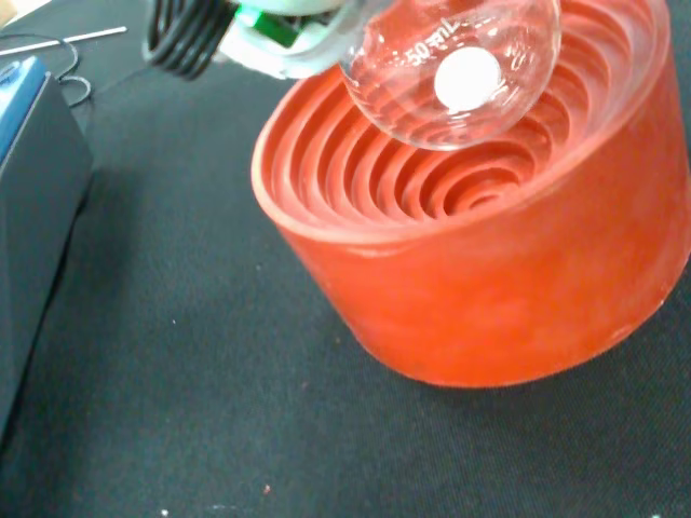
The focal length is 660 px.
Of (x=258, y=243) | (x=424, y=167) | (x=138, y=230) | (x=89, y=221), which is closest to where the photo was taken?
(x=424, y=167)

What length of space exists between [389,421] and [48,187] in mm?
193

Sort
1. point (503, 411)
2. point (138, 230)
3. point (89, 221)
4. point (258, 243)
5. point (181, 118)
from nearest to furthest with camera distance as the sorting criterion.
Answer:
point (503, 411)
point (258, 243)
point (138, 230)
point (89, 221)
point (181, 118)

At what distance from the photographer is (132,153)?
32.4 cm

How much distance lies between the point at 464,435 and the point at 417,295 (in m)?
0.036

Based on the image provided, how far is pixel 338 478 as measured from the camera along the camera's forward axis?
0.491ft

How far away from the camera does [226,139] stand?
11.43 inches

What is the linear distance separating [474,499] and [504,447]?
0.012 metres

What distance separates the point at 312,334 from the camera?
7.26 inches

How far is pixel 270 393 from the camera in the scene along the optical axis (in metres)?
0.176

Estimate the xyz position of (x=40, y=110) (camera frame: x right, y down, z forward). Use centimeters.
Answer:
(-13.1, -6.4, 28.2)

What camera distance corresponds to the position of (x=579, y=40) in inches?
5.89

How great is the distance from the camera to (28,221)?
9.92 inches

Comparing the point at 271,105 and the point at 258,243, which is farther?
the point at 271,105

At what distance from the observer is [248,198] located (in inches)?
9.79

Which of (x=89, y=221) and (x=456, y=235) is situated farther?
(x=89, y=221)

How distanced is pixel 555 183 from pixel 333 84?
8.4cm

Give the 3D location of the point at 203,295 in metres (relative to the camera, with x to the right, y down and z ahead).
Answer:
(-0.048, 0.012, 0.219)

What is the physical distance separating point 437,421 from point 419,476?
0.013 meters

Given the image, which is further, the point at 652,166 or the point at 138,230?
the point at 138,230

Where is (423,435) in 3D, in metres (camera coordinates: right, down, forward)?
(0.017, 0.039, 0.147)

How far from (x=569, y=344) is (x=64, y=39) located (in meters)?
0.529

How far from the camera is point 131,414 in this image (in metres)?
0.194
